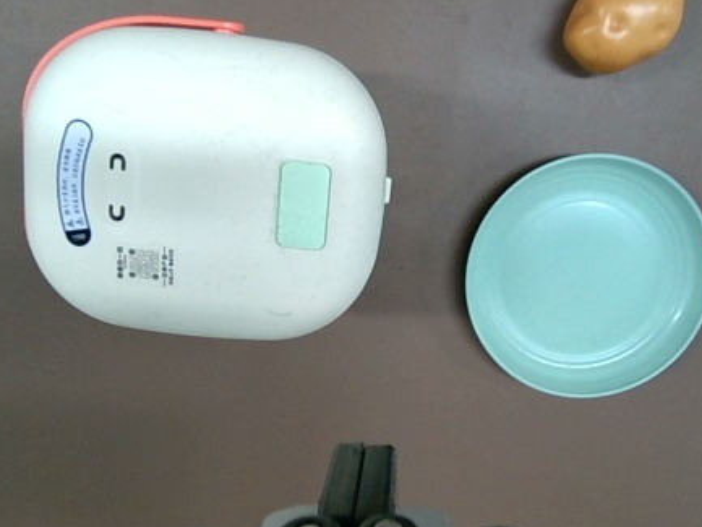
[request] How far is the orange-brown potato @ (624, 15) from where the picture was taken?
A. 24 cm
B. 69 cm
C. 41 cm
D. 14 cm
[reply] C.
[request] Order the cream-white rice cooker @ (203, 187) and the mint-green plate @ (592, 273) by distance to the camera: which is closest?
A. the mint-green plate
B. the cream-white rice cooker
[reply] B.
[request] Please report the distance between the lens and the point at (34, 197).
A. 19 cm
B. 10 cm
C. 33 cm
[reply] C.
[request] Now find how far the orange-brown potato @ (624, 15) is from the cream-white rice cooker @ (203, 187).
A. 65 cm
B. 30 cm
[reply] B.
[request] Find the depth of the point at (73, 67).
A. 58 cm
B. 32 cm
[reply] B.
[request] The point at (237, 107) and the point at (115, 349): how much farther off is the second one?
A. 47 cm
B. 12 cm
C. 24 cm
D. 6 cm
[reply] C.
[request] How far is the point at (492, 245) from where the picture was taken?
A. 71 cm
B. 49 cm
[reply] B.
